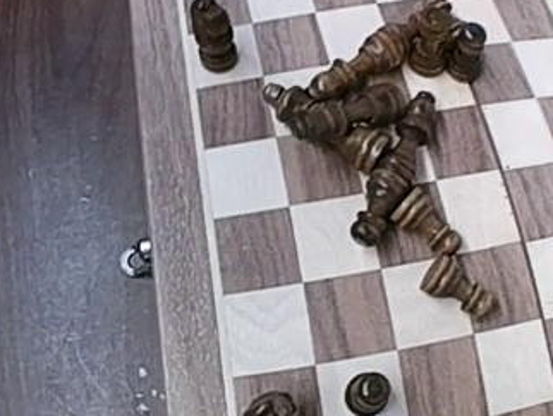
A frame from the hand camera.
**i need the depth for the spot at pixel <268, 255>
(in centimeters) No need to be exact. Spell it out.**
Twenty-two centimetres

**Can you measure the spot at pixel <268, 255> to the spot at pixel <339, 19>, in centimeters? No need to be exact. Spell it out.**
Twelve centimetres

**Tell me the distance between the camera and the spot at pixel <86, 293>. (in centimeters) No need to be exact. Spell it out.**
Twenty-four centimetres

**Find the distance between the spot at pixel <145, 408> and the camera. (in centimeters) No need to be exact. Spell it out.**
Twenty-two centimetres

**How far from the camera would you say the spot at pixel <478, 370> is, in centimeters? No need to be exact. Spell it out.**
Twenty centimetres

